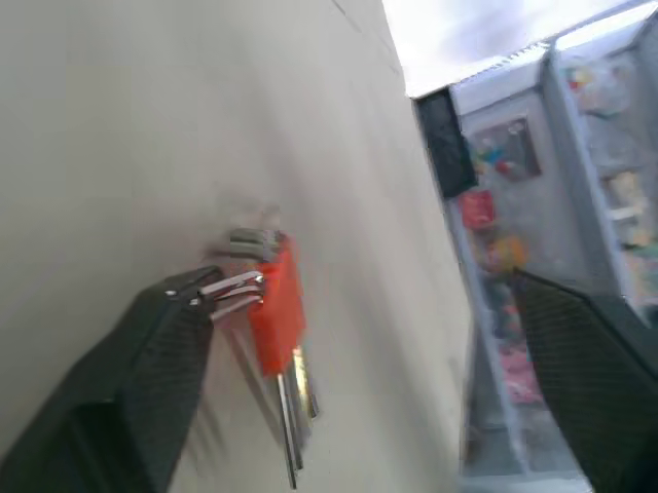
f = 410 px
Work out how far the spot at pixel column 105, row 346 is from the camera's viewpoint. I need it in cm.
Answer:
Roughly 6.2 cm from the viewpoint.
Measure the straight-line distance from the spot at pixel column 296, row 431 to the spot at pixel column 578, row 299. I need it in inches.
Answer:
Close to 3.5 in.
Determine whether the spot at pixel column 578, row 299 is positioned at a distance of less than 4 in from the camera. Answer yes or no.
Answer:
yes
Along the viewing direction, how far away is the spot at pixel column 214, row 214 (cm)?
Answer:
Its depth is about 13.0 cm.
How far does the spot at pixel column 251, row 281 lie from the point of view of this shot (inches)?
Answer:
About 4.0 in.
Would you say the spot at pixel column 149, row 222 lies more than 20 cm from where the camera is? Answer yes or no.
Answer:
no
